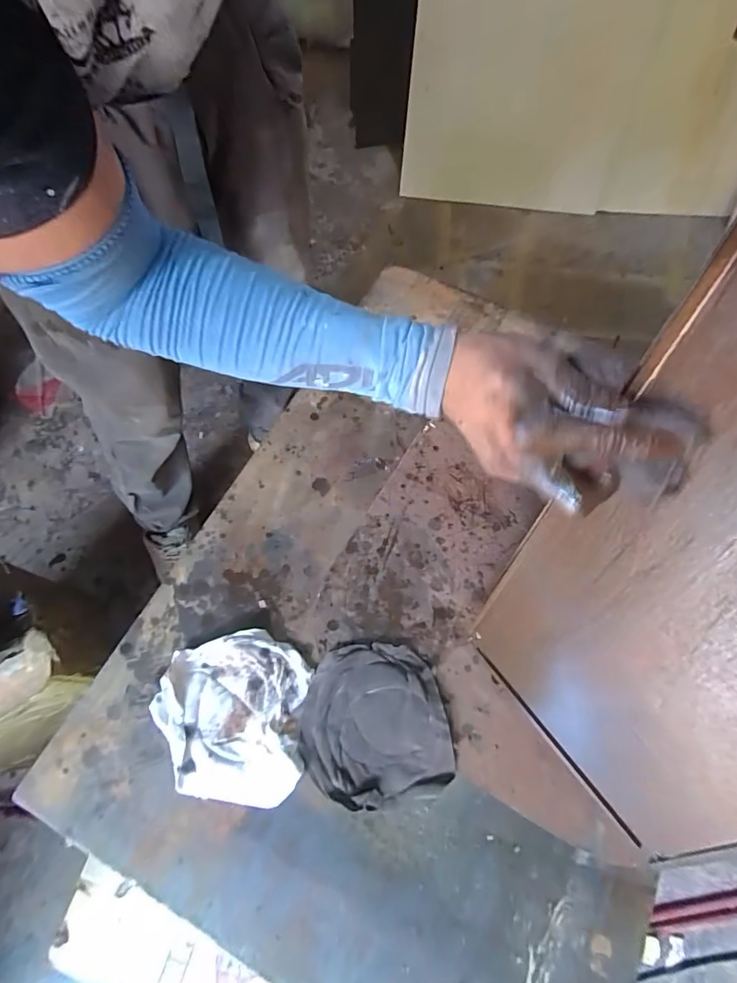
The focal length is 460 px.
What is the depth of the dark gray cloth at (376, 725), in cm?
51.5
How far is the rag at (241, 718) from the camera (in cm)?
51.6
